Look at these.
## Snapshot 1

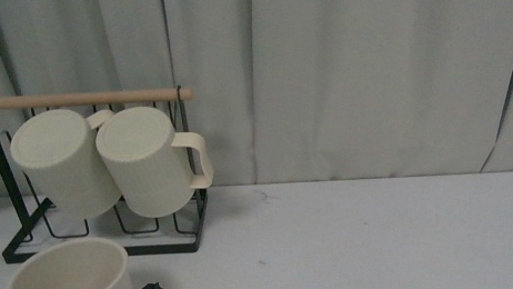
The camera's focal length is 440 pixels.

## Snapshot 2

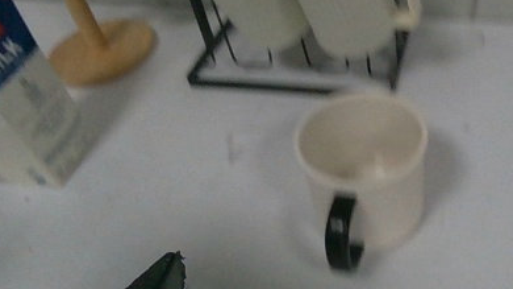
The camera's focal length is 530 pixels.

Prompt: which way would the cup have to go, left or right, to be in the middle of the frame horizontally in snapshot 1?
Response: right

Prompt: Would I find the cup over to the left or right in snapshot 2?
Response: right

